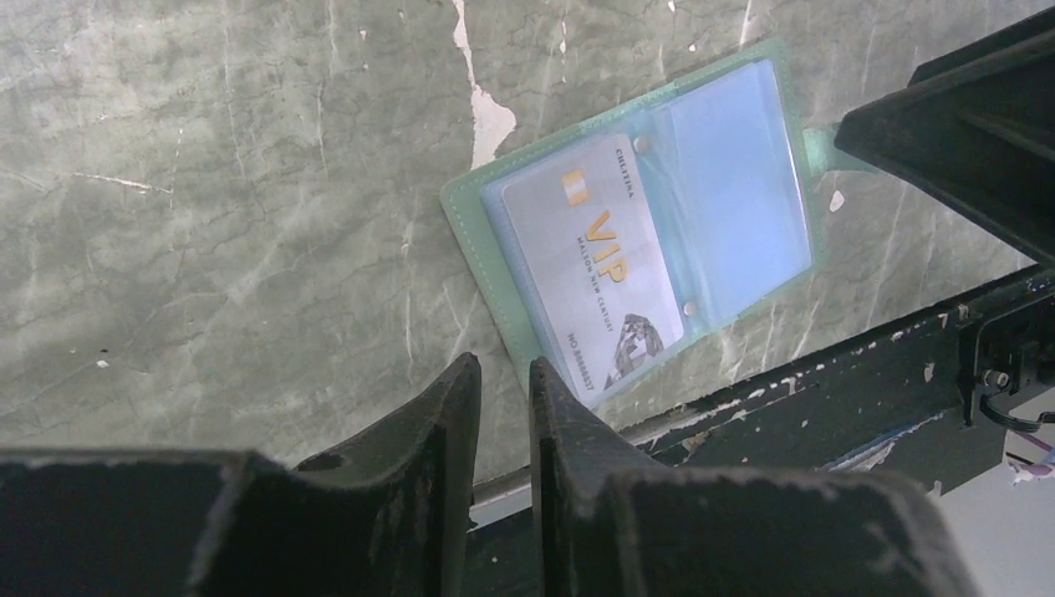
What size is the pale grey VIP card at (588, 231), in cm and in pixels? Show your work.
Actual size ≈ 8.8 cm
Endpoints: (559, 152), (639, 366)
Size in the image = sqrt((639 - 559)^2 + (366 - 152)^2) = 228 px
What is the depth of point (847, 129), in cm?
17.4
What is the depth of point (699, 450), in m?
0.25
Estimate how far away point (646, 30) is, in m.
0.20
